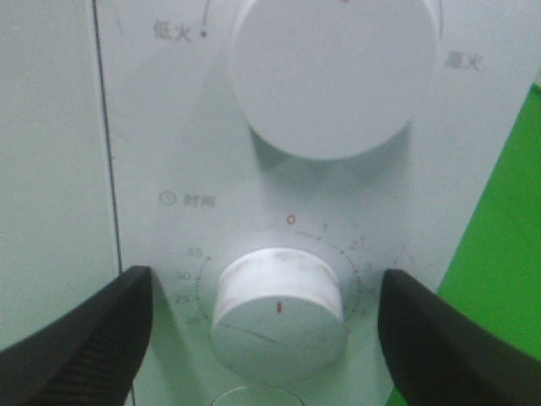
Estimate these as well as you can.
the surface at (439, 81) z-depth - 9.4 centimeters
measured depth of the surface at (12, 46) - 9.1 centimeters
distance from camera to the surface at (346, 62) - 7.5 centimeters
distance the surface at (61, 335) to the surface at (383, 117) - 7.1 centimeters
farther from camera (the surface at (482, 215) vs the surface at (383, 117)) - the surface at (482, 215)
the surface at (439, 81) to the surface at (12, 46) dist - 9.3 centimeters
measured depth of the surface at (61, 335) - 7.7 centimeters
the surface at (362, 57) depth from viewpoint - 7.5 centimeters
